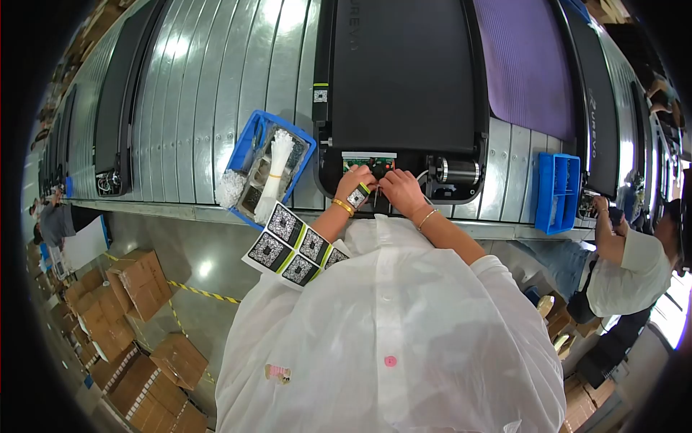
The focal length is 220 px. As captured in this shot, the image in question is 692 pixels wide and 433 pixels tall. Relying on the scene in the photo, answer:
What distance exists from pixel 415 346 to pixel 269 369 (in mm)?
146

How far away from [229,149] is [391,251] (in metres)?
0.62

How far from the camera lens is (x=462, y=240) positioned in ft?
1.33

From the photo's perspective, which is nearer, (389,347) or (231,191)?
(389,347)

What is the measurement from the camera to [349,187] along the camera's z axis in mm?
494

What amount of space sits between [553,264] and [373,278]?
996 mm

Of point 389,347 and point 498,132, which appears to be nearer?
point 389,347

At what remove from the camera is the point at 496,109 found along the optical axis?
526 mm

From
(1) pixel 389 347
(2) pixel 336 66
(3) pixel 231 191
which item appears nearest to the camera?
(1) pixel 389 347

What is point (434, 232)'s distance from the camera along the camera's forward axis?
0.45m

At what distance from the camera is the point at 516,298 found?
0.24 m

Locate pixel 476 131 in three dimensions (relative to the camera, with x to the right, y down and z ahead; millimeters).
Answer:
(319, -237, 518)

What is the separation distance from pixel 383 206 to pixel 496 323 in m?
0.50

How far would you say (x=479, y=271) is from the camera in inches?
13.03

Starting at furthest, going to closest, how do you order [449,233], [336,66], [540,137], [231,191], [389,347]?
1. [540,137]
2. [231,191]
3. [336,66]
4. [449,233]
5. [389,347]

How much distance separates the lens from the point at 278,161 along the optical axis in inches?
20.27

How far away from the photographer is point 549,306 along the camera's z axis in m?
1.42

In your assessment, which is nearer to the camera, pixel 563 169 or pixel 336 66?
pixel 336 66

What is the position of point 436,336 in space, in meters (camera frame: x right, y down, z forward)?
(0.078, 0.123, 0.196)

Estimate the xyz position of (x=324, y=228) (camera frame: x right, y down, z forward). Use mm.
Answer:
(-75, 24, 464)

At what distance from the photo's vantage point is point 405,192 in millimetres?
488

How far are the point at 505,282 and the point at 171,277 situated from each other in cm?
261.5

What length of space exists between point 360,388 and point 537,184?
875 millimetres
